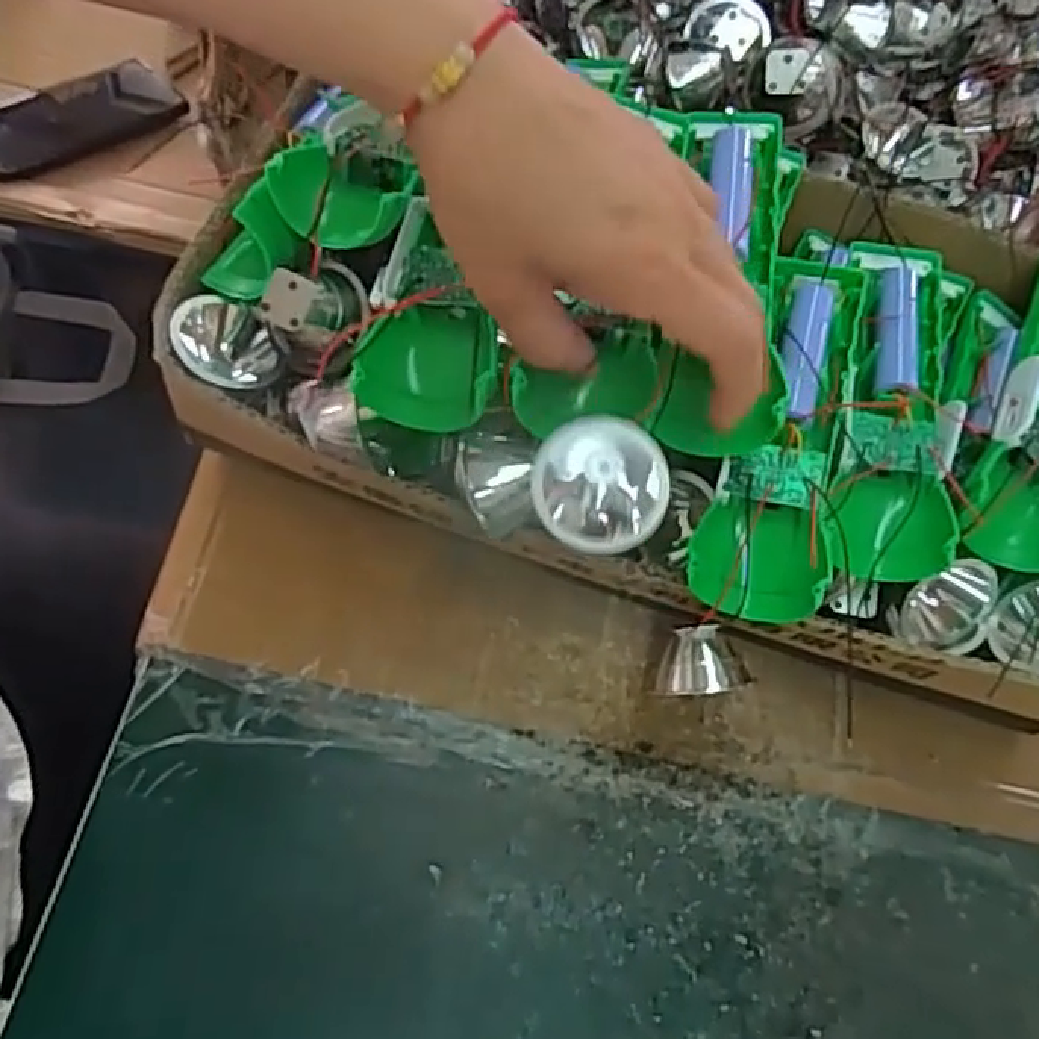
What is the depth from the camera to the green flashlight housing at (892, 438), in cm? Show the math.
Opposite edges: (894, 252), (892, 584)
Actual span across the view ≈ 14.4 cm
Span in the image = √((894 − 892)² + (584 − 252)²) = 332 px
Focal length ≈ 950 px
Distance = focal length × actual span ÷ span in the image = 950 × 14.4 ÷ 332 = 41.2 cm
